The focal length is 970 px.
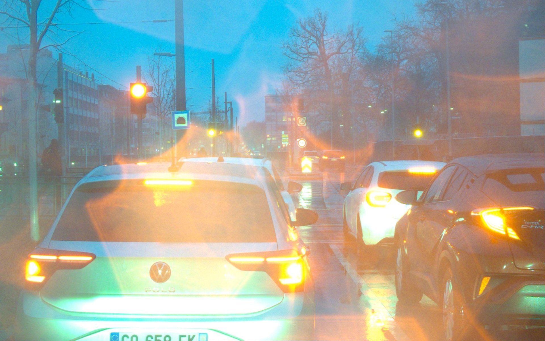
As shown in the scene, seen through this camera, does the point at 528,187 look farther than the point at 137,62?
No

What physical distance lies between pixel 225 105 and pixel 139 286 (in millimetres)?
26812

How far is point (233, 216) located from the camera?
5.18 metres

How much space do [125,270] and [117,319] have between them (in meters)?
0.26

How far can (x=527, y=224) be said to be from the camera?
6.72 meters

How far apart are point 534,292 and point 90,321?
10.1 feet

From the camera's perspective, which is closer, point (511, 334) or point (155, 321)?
point (155, 321)

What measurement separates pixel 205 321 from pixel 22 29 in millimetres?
10259

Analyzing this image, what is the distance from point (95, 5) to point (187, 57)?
56.4 ft

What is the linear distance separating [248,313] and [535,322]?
97.3 inches

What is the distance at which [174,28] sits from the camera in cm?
3150

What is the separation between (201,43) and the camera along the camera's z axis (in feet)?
104

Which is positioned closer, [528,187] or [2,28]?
[528,187]

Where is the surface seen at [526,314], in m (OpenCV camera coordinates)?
(1.75, 1.00, 6.64)

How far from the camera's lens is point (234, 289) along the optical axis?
516 cm

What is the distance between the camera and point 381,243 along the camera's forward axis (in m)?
13.7

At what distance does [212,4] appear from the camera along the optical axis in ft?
104

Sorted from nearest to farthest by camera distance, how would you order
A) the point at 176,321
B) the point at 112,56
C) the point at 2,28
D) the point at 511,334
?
the point at 176,321 < the point at 511,334 < the point at 2,28 < the point at 112,56

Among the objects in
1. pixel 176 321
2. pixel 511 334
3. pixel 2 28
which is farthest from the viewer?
pixel 2 28

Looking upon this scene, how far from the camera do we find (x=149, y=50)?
31.5 m

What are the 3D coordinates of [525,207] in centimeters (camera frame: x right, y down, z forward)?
(177, 28, 675)

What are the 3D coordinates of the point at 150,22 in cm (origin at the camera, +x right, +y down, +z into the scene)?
(-388, -463, 3145)

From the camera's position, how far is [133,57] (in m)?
31.4
